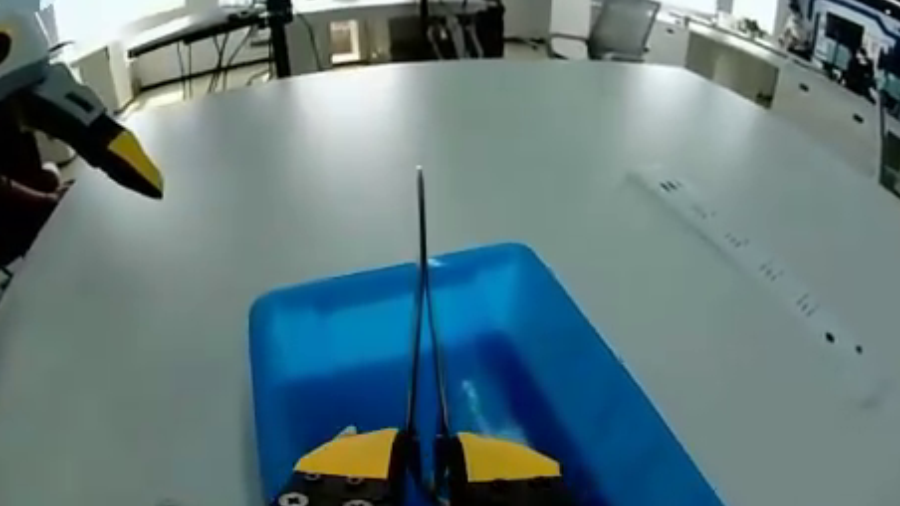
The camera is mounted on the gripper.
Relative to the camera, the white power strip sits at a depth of 11 in.
